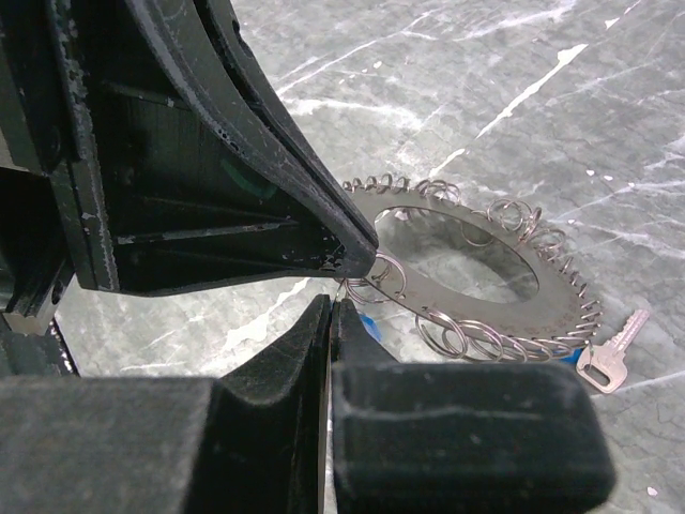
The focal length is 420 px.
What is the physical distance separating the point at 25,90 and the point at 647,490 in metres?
0.288

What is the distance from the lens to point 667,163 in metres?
0.255

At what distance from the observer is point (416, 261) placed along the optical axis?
273 millimetres

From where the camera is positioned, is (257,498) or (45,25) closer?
(257,498)

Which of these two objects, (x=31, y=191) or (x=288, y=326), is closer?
(x=31, y=191)

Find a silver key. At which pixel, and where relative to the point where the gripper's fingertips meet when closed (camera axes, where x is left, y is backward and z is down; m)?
[608, 361], offset (-0.145, -0.080, 0.042)

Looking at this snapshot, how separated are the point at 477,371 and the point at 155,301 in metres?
0.319

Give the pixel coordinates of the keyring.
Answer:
[502, 311]

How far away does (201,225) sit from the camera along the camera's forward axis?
11.5 cm

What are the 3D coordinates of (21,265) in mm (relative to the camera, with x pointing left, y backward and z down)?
(79, -100, 3)

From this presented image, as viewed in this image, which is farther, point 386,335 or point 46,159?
point 386,335

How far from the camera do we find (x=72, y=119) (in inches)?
3.11

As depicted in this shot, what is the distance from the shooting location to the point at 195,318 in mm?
300

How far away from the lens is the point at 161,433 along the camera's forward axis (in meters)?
0.031

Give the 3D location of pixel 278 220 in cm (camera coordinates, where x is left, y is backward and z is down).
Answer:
(2.1, -12.3, -1.0)

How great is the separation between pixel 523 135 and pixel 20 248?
279 mm

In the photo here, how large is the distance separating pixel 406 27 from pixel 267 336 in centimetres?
26.0

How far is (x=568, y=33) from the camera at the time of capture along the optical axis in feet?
0.972

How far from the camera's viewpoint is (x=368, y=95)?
1.052 feet
